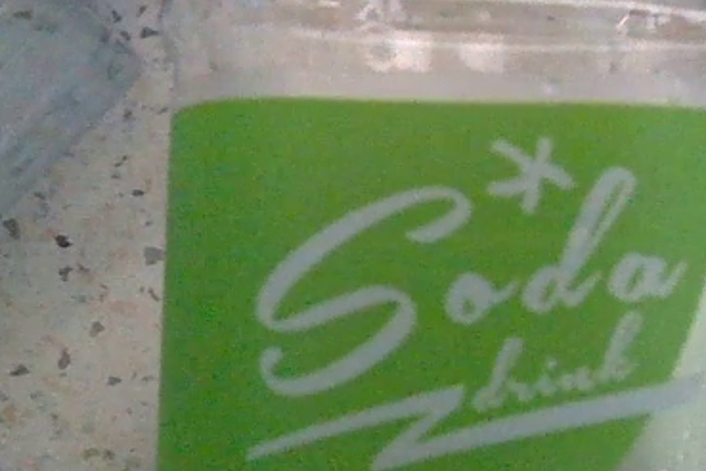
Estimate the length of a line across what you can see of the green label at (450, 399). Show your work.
Actual size ≈ 3.7 cm
Endpoints: (164, 391), (669, 406)
Size in the image = √((669 − 164)² + (406 − 391)²) = 505 px
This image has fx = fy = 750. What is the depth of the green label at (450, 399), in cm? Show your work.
Distance = focal length × actual size ÷ size in the image = 750 × 3.7 ÷ 505 = 5.5 cm
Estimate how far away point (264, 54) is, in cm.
5.3
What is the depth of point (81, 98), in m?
0.106
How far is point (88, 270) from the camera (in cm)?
10.5
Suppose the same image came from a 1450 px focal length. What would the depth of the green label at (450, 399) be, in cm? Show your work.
Distance = focal length × actual size ÷ size in the image = 1450 × 3.7 ÷ 505 = 10.6 cm
